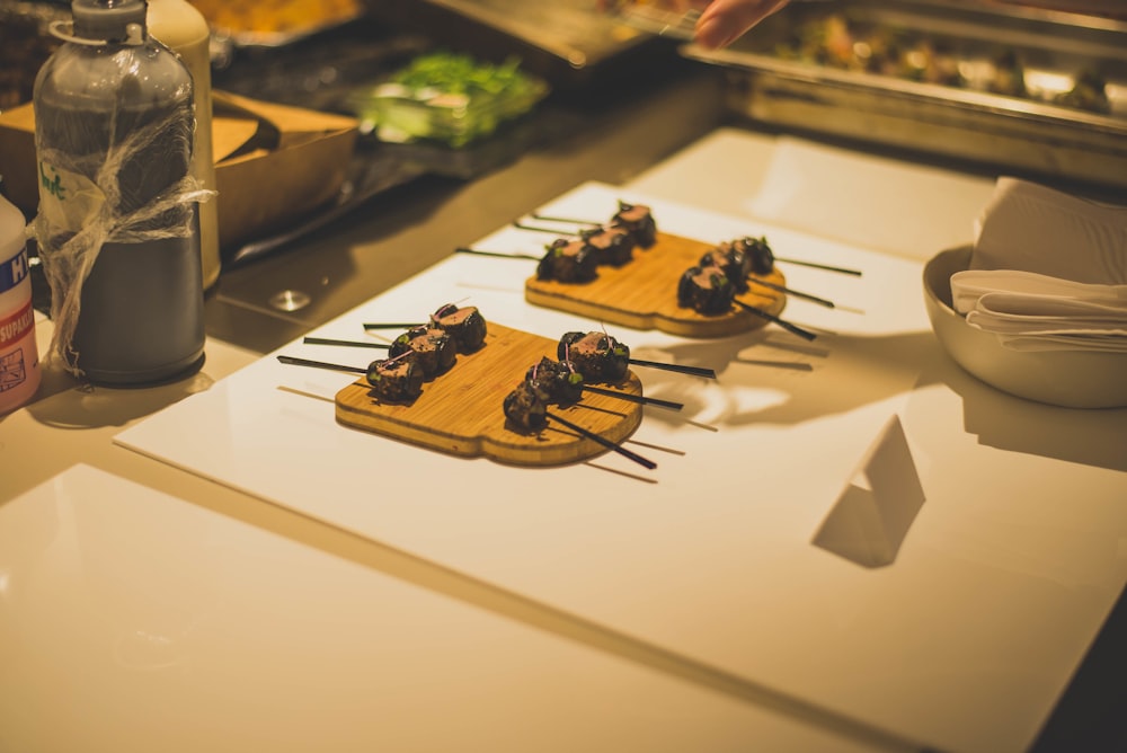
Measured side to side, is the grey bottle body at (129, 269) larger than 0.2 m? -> No
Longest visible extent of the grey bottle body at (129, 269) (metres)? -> 0.202 m
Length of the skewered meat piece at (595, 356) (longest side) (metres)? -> 0.046 m
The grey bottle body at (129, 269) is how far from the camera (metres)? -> 1.020 m
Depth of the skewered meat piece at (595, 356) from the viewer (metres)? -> 1.059 m
